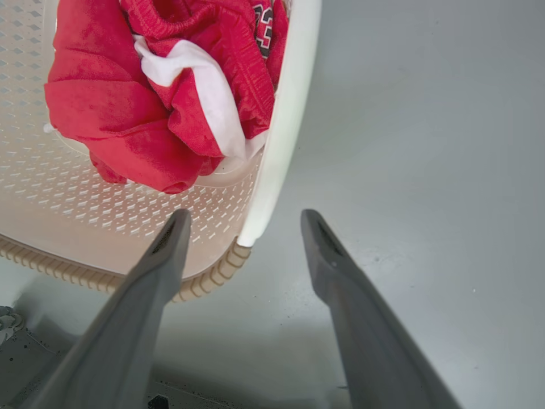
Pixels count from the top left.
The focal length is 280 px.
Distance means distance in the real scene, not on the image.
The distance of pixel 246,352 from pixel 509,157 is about 377 mm.
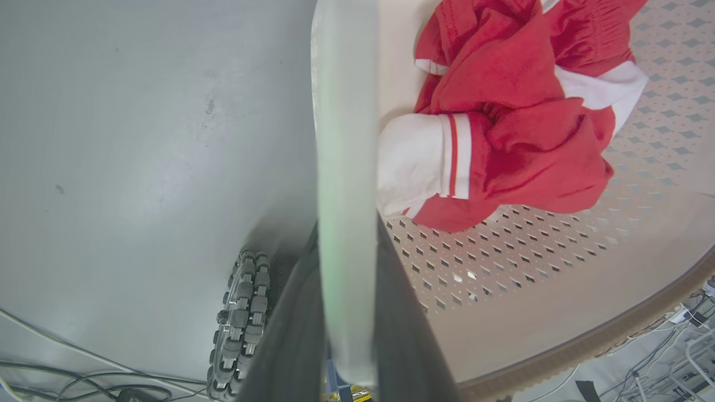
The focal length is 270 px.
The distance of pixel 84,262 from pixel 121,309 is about 111 mm.
